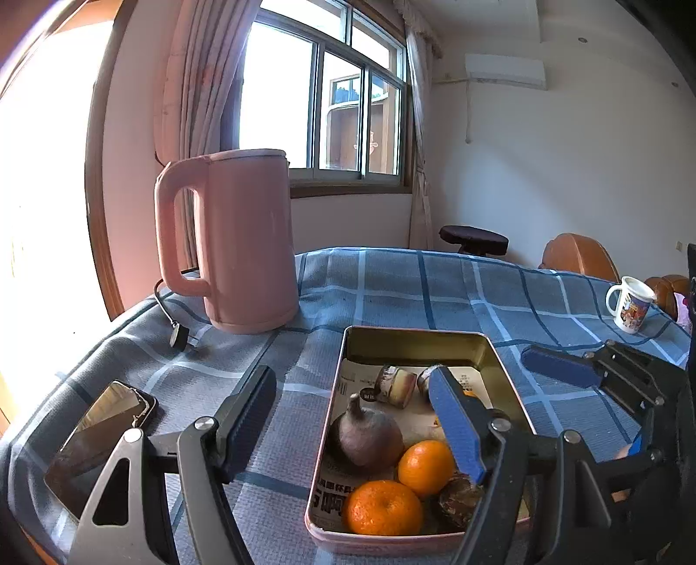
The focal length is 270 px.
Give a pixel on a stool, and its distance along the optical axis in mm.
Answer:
[474,239], 1952 mm

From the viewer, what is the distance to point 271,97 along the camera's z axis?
3.317 ft

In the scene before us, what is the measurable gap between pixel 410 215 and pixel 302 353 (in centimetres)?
244.4

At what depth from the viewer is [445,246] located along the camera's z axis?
2538 millimetres

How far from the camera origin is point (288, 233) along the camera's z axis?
1.125 ft

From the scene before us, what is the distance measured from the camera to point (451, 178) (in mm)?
2359

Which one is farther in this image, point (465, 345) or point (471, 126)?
point (471, 126)

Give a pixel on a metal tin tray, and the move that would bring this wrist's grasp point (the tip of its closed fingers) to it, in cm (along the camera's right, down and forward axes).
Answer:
[417, 341], offset (7.0, 0.8, 13.8)

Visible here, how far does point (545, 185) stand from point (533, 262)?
2.505ft

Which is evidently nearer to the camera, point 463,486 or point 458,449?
point 458,449

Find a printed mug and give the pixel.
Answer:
[633,304]

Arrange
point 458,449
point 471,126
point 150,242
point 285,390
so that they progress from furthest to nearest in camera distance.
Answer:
point 471,126, point 150,242, point 285,390, point 458,449

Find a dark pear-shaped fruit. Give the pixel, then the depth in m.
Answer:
[369, 428], 0.150 m

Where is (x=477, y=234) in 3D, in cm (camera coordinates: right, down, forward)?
(110.2, -56.9, 208.2)

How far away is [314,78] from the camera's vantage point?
1.135 metres

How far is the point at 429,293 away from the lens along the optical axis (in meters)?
0.415

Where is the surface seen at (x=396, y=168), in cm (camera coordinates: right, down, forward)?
(42.1, -118.7, 219.6)

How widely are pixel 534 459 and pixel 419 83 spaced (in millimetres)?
2629

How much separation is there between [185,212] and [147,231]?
174 mm

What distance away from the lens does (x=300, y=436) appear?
191 millimetres

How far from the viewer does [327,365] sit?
27.7cm

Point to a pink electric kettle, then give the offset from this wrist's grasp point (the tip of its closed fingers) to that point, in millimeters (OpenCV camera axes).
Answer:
[239, 243], offset (-129, -100, 158)

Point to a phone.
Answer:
(95,439)
